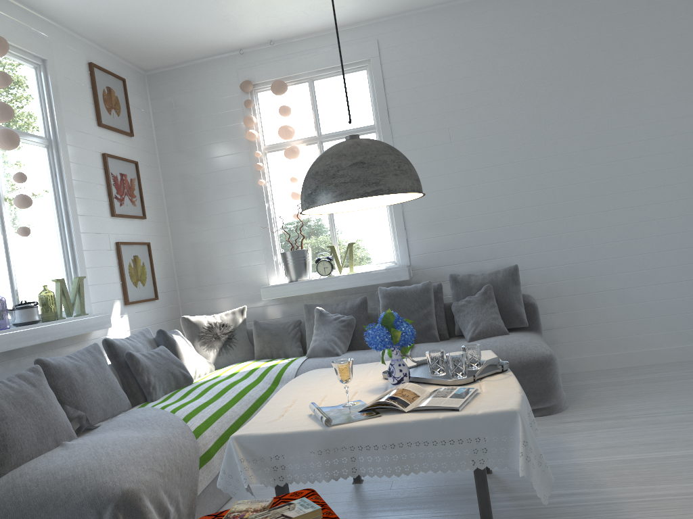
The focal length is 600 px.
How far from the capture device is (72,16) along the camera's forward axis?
4.95 m

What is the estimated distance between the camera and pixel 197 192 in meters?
6.38

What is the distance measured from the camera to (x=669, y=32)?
5.44 m

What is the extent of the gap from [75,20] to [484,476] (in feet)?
16.0

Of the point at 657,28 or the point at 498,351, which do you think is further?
the point at 657,28

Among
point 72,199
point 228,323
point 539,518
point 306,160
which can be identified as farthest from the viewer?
point 306,160

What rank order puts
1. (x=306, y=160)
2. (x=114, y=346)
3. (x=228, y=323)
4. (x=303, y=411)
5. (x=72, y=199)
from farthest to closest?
(x=306, y=160), (x=228, y=323), (x=72, y=199), (x=114, y=346), (x=303, y=411)

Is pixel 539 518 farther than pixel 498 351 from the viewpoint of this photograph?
No

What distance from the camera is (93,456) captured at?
9.98ft

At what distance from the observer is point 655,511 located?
272 centimetres

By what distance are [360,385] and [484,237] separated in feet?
10.6

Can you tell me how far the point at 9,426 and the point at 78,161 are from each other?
2690 millimetres

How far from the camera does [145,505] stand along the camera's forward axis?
276 centimetres

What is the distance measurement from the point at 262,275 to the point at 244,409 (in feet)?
7.54

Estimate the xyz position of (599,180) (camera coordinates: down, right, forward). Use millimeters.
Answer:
(-844, 2360, 5602)

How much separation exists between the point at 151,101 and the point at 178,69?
45 cm

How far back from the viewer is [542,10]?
564 cm

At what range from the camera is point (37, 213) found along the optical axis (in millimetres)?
4593

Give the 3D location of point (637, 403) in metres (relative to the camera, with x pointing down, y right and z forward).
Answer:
(0.98, 2.12, 4.38)

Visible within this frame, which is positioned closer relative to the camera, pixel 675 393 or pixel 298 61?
pixel 675 393

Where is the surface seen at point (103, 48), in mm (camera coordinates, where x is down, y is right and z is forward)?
(-2100, -2297, 5666)

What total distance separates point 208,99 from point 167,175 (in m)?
0.92

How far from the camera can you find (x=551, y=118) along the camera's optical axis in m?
5.66
